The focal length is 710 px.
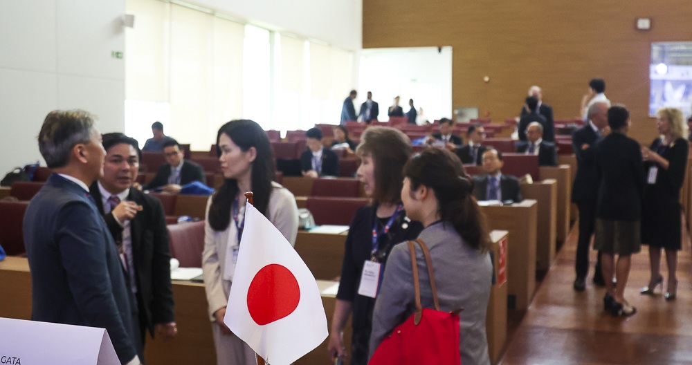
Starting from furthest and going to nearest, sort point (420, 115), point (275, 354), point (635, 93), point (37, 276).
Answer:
1. point (420, 115)
2. point (635, 93)
3. point (37, 276)
4. point (275, 354)

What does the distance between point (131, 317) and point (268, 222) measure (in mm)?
1054

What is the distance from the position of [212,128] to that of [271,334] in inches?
540

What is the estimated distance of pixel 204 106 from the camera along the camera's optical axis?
563 inches

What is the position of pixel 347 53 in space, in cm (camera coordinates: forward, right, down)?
(2000, 5, -361)

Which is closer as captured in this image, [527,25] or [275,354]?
[275,354]

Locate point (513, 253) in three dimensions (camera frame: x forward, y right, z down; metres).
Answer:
(5.28, 1.24, 0.52)

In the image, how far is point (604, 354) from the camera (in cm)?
420

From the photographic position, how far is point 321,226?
192 inches

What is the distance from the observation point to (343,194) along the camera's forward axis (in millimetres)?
6320

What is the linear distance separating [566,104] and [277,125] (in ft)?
24.3

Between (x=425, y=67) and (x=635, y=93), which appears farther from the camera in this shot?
(x=425, y=67)

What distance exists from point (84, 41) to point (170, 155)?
12.4 feet

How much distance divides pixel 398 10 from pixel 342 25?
1.78 meters

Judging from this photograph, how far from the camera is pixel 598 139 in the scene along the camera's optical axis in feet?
18.2

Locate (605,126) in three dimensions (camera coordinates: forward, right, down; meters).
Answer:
(5.95, 2.16, -0.47)

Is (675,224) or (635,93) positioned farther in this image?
(635,93)

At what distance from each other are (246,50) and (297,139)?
4.07 meters

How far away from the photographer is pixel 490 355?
12.9ft

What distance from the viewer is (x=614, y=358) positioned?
13.6 ft

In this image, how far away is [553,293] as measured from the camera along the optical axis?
5609mm

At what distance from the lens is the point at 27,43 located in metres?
9.30

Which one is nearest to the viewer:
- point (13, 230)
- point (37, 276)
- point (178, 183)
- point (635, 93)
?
point (37, 276)
